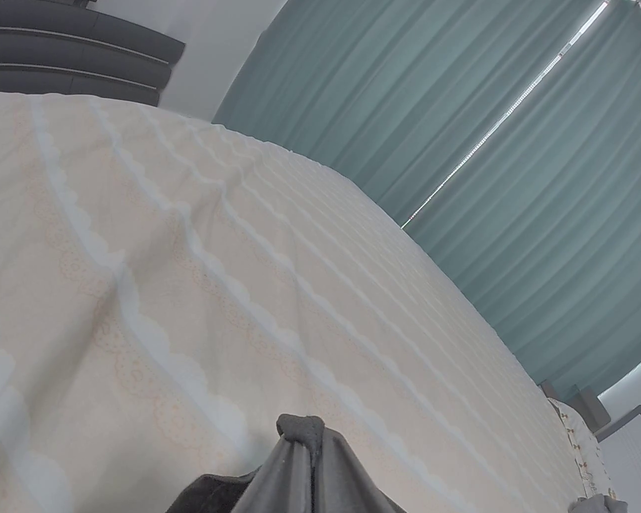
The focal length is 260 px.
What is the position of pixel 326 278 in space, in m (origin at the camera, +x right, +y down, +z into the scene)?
(0.007, 0.024, 0.282)

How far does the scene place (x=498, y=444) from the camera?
259 mm

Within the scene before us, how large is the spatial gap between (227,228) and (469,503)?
13.45 inches

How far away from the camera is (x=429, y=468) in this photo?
0.155 meters

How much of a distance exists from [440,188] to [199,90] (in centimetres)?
174.7

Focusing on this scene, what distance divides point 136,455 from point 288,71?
2.040 meters

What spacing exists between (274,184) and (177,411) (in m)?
0.373

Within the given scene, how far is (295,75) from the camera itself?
1584 millimetres

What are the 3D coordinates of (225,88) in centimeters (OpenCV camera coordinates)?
(-70.0, -129.8, 175.4)

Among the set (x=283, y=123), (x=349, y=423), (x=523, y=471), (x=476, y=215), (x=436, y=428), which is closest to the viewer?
(x=349, y=423)

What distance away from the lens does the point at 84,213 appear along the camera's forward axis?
0.453 feet

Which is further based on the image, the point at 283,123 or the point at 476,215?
the point at 283,123

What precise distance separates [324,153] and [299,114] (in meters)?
0.337

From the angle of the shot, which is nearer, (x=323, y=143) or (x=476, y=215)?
(x=476, y=215)

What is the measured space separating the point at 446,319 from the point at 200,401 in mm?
525

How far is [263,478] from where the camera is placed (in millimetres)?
52

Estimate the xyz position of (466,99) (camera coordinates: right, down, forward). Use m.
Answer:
(0.788, -0.881, 1.219)

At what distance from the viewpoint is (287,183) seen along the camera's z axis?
0.468 m

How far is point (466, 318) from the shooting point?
2.272ft

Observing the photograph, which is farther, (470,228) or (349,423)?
(470,228)

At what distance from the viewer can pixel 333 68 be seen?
1481mm

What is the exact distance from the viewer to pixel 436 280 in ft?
2.491

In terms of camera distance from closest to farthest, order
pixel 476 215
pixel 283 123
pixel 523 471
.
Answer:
pixel 523 471, pixel 476 215, pixel 283 123
